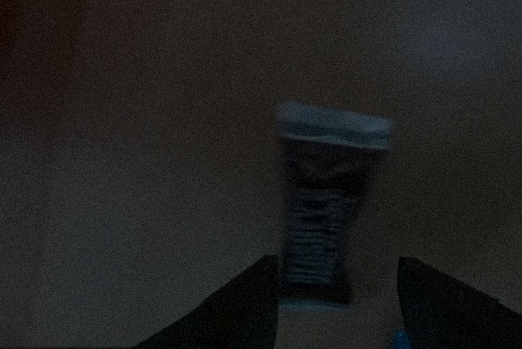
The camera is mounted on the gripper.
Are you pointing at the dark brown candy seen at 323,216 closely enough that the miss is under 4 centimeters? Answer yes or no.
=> yes
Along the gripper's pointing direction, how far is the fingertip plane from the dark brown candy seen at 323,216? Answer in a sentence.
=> Measured along the approach axis, the fingertips are short of the dark brown candy seen at 323,216 by 0.5 centimeters.
